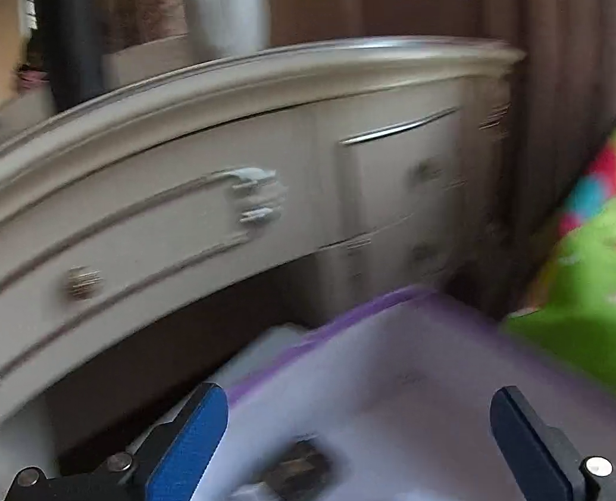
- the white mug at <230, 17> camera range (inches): 11.7
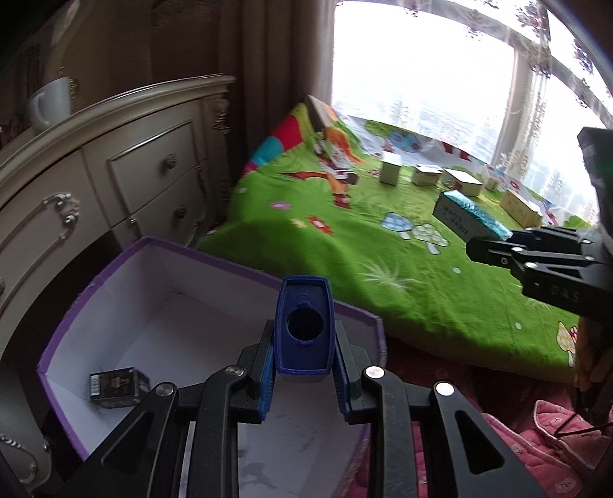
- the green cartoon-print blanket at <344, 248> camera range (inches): 9.8
